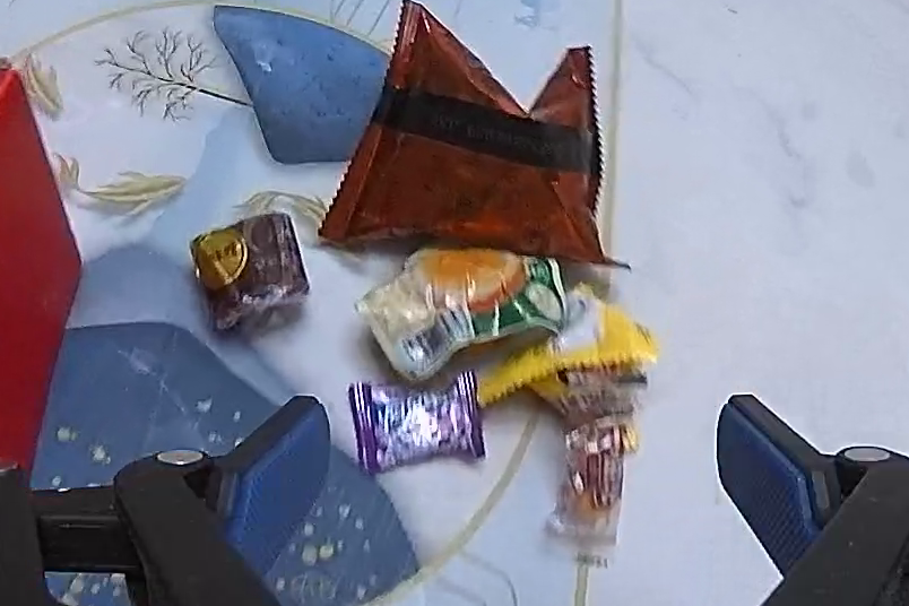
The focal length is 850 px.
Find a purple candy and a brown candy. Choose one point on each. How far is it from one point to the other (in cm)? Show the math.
Purple candy: at (398, 423), depth ≈ 26.2 cm
Brown candy: at (449, 163), depth ≈ 27.7 cm
Gap in the image plane ≈ 8.5 cm
Depth gap = 27.7 - 26.2 = 1.5 cm
Total distance = √(gap in the image plane² + depth gap²) = √(8.5² + 1.5²) = 8.6 cm
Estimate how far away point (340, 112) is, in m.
0.32
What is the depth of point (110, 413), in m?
0.24
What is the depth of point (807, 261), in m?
0.35
